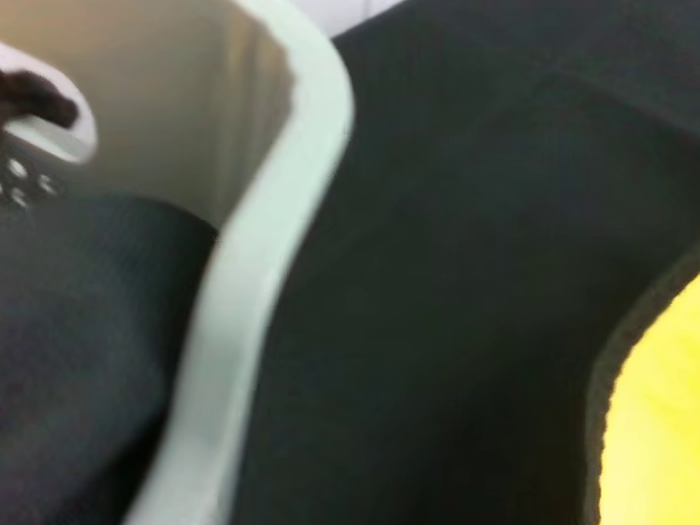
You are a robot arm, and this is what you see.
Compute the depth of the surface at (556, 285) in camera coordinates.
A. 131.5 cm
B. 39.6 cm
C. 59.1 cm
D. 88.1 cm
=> B
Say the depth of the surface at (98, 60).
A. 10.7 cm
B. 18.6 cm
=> B
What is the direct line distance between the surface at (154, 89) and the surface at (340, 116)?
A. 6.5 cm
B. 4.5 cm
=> A
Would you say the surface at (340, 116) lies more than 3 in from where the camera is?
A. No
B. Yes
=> B
